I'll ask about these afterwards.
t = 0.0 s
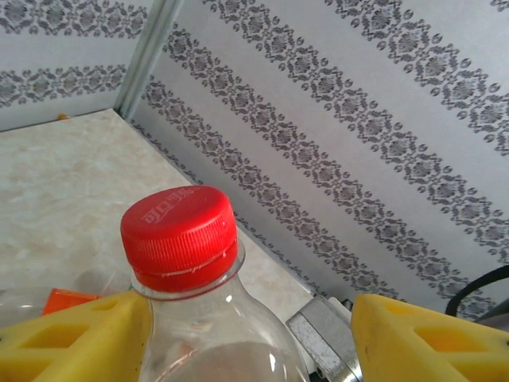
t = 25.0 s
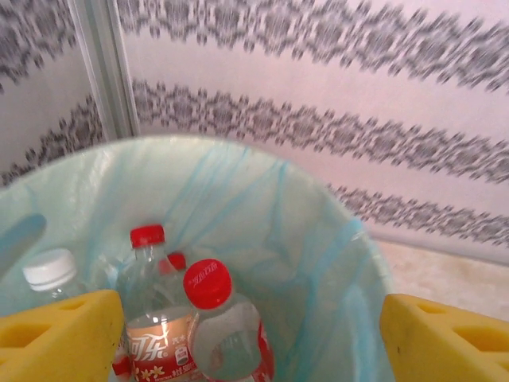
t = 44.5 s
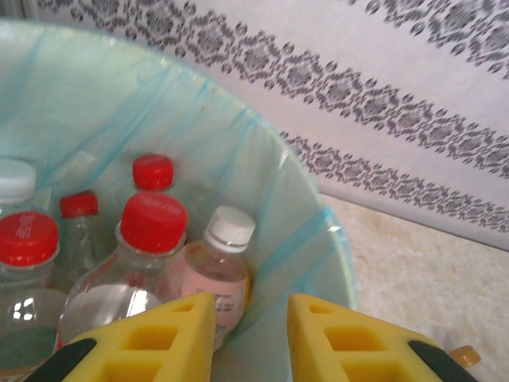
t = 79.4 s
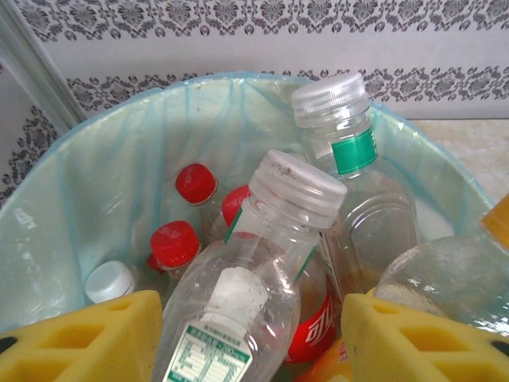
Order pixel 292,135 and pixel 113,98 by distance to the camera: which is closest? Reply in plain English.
Pixel 292,135.
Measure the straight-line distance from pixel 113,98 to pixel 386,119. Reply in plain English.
Roughly 46.4 cm in a straight line.
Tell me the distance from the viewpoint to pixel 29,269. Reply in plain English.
The camera is 16.5 cm from pixel 29,269.
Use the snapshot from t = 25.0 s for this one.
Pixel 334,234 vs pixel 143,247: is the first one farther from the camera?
No
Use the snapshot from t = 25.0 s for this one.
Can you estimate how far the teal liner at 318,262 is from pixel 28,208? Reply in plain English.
Straight line: 22.0 cm.
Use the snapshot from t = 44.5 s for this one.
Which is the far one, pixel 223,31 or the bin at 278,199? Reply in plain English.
Pixel 223,31 is farther.
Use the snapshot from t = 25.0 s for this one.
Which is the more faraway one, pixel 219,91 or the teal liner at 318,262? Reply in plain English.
The more distant is pixel 219,91.
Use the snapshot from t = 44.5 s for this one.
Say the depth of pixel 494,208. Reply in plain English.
Pixel 494,208 sits about 61.8 cm away.
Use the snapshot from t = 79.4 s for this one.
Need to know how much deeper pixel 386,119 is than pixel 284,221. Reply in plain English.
Something like 3.2 cm.
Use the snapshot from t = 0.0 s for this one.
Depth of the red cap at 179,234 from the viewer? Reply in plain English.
The depth is 7.8 cm.
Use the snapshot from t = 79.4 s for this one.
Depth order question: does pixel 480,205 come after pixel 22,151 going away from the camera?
No
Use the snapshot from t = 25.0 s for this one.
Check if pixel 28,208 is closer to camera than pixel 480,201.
Yes
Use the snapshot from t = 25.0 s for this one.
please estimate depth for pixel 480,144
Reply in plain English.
Pixel 480,144 sits about 42.8 cm away.
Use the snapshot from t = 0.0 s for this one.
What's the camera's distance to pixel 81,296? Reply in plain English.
I'd estimate 37.7 cm.
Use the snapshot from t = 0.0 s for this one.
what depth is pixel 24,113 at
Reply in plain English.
The depth is 56.3 cm.
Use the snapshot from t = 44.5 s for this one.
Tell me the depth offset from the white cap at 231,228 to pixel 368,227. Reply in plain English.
Around 39.7 cm deeper.
